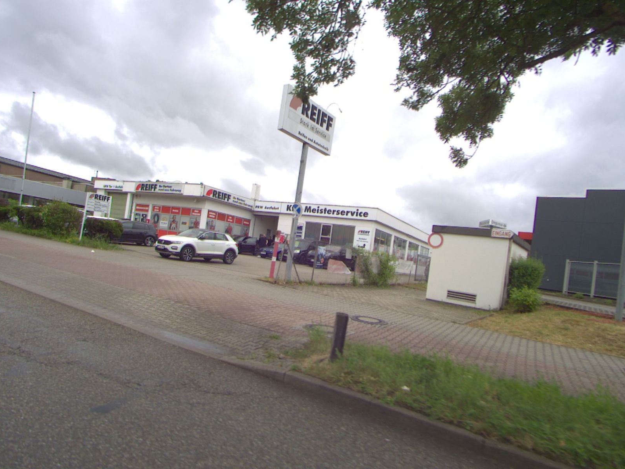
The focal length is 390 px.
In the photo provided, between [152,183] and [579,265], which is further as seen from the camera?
[152,183]

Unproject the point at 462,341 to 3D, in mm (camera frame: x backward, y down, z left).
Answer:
(-7707, 2030, -2952)

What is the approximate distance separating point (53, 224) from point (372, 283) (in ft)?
54.5

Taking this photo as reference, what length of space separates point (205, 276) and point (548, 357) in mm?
9466

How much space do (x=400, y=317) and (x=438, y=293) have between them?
17.6 ft

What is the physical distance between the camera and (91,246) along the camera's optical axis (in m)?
17.6

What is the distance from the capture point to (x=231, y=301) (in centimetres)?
876

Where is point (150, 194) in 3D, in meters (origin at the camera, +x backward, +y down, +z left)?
(-31.67, -3.24, 13.47)

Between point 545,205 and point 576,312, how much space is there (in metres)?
12.8

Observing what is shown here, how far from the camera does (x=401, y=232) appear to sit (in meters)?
35.2

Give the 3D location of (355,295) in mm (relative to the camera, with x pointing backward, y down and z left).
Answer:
(-12738, 1940, -1410)

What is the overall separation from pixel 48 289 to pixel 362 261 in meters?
12.0

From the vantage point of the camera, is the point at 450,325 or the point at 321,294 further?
the point at 321,294

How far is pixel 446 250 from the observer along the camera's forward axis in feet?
47.4

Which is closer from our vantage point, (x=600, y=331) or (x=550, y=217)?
(x=600, y=331)

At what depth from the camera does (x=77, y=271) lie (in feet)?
32.6

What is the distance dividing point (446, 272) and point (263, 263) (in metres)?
11.6

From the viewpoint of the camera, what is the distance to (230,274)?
13932mm

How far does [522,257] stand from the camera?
1585 centimetres

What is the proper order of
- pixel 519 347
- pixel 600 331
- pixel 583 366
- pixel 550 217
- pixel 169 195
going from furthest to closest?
pixel 169 195 > pixel 550 217 > pixel 600 331 > pixel 519 347 > pixel 583 366

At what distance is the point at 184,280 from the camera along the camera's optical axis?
10.9m

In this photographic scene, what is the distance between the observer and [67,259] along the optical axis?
40.2ft

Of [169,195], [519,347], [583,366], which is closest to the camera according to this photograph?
[583,366]
